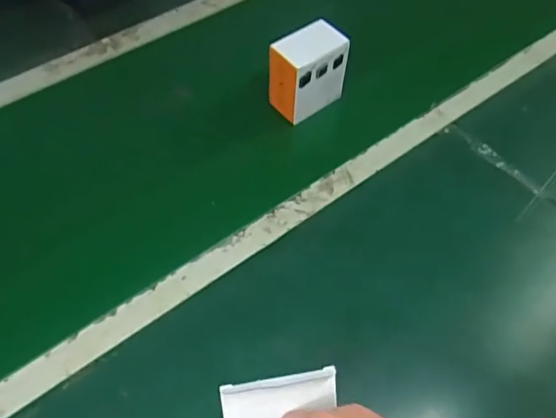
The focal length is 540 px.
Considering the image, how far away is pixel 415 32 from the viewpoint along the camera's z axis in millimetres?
1239

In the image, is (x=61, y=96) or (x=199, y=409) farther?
(x=61, y=96)

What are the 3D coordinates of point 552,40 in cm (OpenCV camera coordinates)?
(47.8, -29.4, 93.8)

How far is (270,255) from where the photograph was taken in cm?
68.5

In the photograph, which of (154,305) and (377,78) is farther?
(377,78)

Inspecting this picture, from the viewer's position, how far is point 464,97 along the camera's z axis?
0.849 metres

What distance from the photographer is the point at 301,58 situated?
73.9cm

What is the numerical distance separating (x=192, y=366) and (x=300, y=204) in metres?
0.253

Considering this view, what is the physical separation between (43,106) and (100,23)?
20.3 cm

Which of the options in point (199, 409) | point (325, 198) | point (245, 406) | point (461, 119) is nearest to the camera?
point (245, 406)

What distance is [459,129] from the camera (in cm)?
81.0

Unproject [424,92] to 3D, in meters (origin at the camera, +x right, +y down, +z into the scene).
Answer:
(0.337, -0.268, 1.237)

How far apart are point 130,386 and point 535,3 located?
3.617ft

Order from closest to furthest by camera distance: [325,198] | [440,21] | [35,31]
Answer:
[325,198] → [35,31] → [440,21]

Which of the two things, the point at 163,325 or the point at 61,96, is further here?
the point at 61,96

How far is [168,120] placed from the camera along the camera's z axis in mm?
867

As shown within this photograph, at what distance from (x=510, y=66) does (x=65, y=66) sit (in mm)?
729

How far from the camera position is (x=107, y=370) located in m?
0.594

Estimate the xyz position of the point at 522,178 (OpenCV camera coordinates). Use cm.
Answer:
(35.0, -4.4, 77.0)

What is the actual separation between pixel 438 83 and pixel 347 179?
0.592 m

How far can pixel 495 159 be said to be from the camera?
31.07 inches

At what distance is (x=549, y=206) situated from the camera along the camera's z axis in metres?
0.747

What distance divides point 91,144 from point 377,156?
0.442 m
